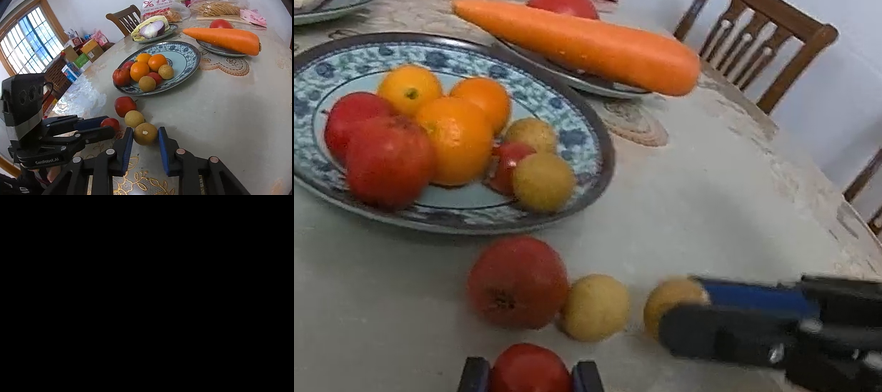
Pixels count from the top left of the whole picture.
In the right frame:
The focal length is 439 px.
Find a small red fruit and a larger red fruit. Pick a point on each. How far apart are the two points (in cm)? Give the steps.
Small red fruit: at (531, 382), depth ≈ 11.2 cm
Larger red fruit: at (519, 280), depth ≈ 13.2 cm
Gap across the image ≈ 2.6 cm
Depth gap = 13.2 − 11.2 = 2.0 cm
Straight-line distance = √(gap across the image² + depth gap²) = √(2.6² + 2.0²) = 3.3 cm
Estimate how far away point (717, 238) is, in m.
0.233
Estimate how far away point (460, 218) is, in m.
0.162
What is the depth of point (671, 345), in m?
0.137
